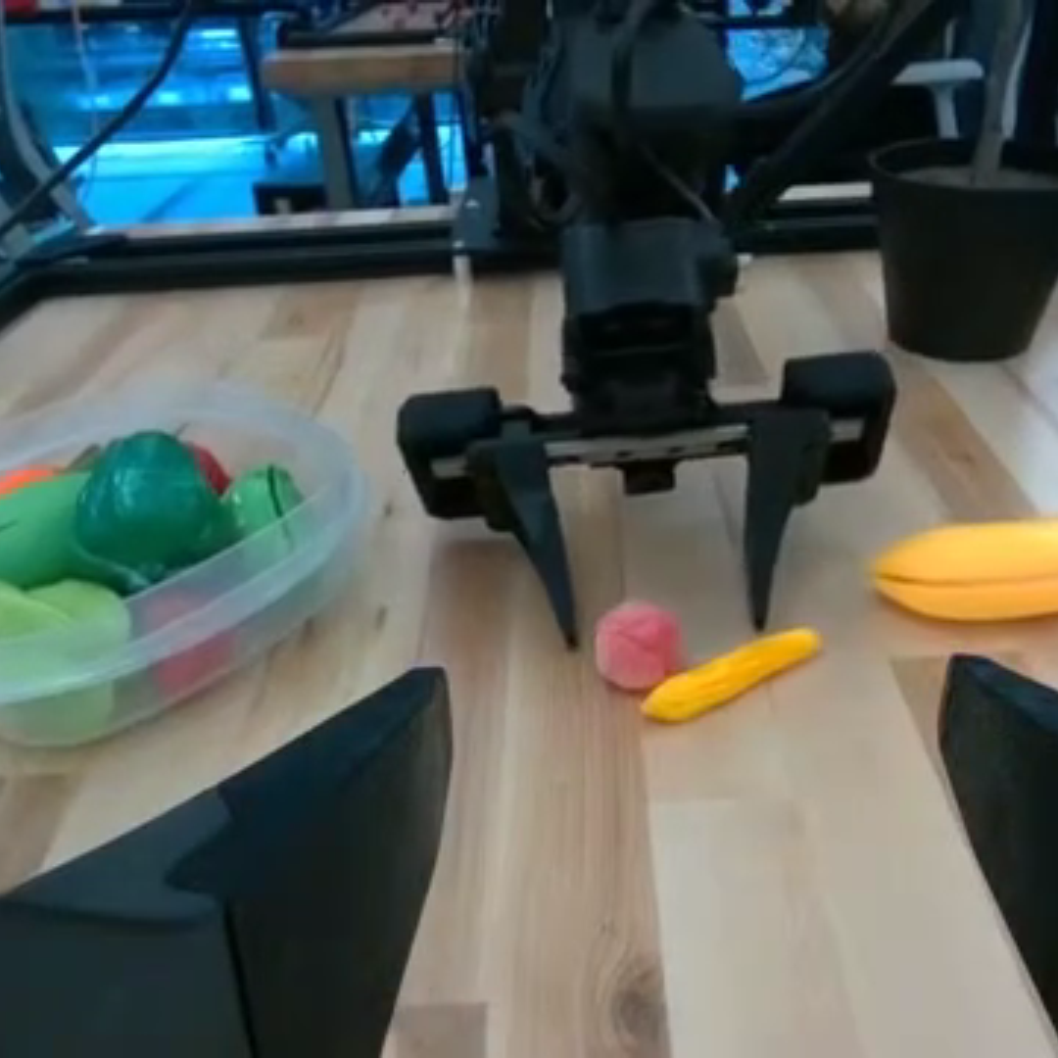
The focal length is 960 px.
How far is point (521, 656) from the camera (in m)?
0.338
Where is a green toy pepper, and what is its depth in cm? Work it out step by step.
Position in the image: (154, 524)
Edges: (72, 542), (204, 479)
Span in pixels = √((204 - 72)² + (542 - 479)²) = 146 px
Physical span ≈ 4.7 cm
Distance = focal length × physical span / span in pixels = 960 × 4.7 / 146 = 30.9 cm
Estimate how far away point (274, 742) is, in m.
0.308
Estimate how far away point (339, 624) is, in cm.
35.9
